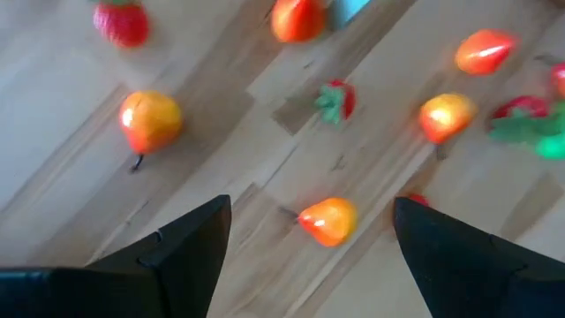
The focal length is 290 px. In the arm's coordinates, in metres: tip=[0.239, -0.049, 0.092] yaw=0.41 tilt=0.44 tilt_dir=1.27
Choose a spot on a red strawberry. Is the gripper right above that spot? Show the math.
Red strawberry: at (120, 18)
Going straight down, the gripper lands at: (262, 186)
Gap right in the image ~ -0.081 m
Gap up in the image ~ 0.095 m
Image right, in the arm's axes = (cos(yaw), sin(yaw)) = (cos(0.41), sin(0.41)) = (0.917, 0.399)
Image up, in the arm's axes = (-sin(yaw), cos(yaw)) = (-0.399, 0.917)
Move = gap right * image right + gap up * image up = -0.081 * (0.917, 0.399) + 0.095 * (-0.399, 0.917) = (-0.112, 0.055) m
Goal = tip + move = (0.239, -0.049) + (-0.112, 0.055) = (0.127, 0.006) m
Distance to move = sqrt((-0.112)**2 + 0.055**2) = 0.125 m
Lined up (within 0.02 m)? 0.125 >= 0.02, so no
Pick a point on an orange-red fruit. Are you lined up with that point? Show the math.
Orange-red fruit: at (298, 14)
Going straight down, the gripper lands at: (262, 186)
Gap right in the image ~ 0.013 m
Gap up in the image ~ 0.099 m
Image right, in the arm's axes = (cos(yaw), sin(yaw)) = (cos(0.41), sin(0.41)) = (0.917, 0.399)
Image up, in the arm's axes = (-sin(yaw), cos(yaw)) = (-0.399, 0.917)
Move = gap right * image right + gap up * image up = 0.013 * (0.917, 0.399) + 0.099 * (-0.399, 0.917) = (-0.028, 0.096) m
Goal = tip + move = (0.239, -0.049) + (-0.028, 0.096) = (0.211, 0.047) m
Distance to move = sqrt((-0.028)**2 + 0.096**2) = 0.100 m
Lined up (within 0.02 m)? 0.100 >= 0.02, so no
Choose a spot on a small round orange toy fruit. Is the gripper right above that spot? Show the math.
Small round orange toy fruit: at (328, 219)
Going straight down, the gripper lands at: (262, 186)
Gap right in the image ~ 0.037 m
Gap up in the image ~ -0.019 m
Image right, in the arm's axes = (cos(yaw), sin(yaw)) = (cos(0.41), sin(0.41)) = (0.917, 0.399)
Image up, in the arm's axes = (-sin(yaw), cos(yaw)) = (-0.399, 0.917)
Move = gap right * image right + gap up * image up = 0.037 * (0.917, 0.399) + (-0.019) * (-0.399, 0.917) = (0.042, -0.003) m
Goal = tip + move = (0.239, -0.049) + (0.042, -0.003) = (0.281, -0.052) m
Distance to move = sqrt(0.042**2 + (-0.003)**2) = 0.042 m
Lined up (within 0.02 m)? 0.042 >= 0.02, so no
